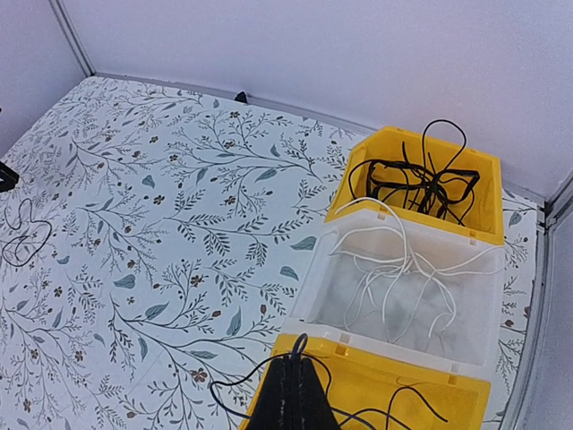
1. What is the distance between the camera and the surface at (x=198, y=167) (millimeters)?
428 mm
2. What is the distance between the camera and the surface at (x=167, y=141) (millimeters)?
472 mm
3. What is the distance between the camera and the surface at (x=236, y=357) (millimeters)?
276 mm
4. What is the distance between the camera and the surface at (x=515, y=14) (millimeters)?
215 mm
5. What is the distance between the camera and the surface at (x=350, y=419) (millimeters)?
229 mm
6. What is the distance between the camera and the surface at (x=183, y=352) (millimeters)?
282 mm
